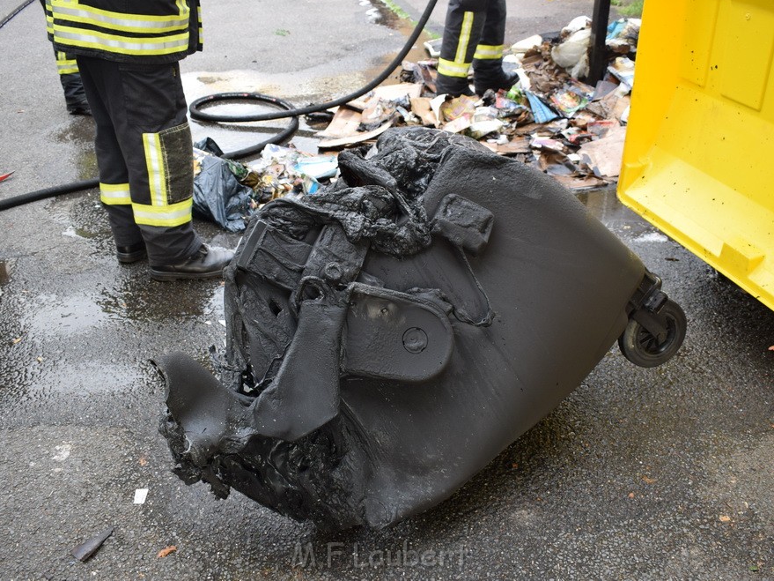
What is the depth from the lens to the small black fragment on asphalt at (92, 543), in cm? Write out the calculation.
Edge pixels: (72, 556), (114, 528)
True size across the line of sight: about 12.9 cm
Size in the image = sqrt((114 - 72)^2 + (556 - 528)^2) = 50 px
Focal length: about 740 px
Depth = focal length * true size / size in the image = 740 * 12.9 / 50 = 190.9 cm
